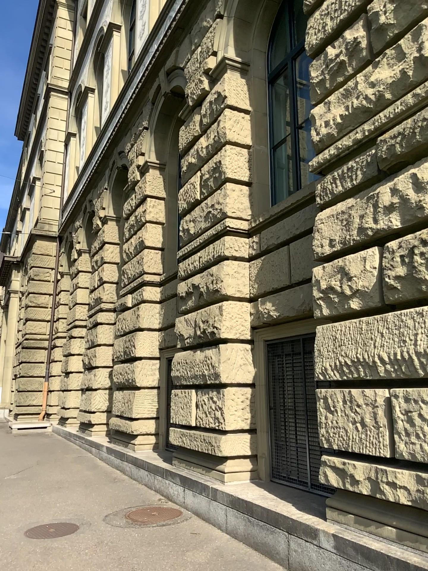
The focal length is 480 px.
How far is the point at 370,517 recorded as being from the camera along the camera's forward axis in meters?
3.29

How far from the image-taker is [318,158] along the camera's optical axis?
4258 mm

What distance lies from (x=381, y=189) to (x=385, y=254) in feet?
1.66

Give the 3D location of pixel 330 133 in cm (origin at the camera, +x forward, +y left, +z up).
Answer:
(416, -102, 127)

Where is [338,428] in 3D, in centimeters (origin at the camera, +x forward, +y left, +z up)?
(360, -95, -113)

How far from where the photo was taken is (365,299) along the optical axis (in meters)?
3.49

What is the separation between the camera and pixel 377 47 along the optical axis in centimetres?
376

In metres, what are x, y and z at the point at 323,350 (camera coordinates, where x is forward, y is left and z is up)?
(3.84, -0.89, -0.57)

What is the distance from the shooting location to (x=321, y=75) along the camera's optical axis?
431cm

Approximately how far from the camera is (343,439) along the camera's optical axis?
356cm

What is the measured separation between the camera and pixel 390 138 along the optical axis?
3525 mm

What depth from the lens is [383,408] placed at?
3.21 metres

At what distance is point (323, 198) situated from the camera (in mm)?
4266

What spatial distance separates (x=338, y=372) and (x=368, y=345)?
0.37 meters
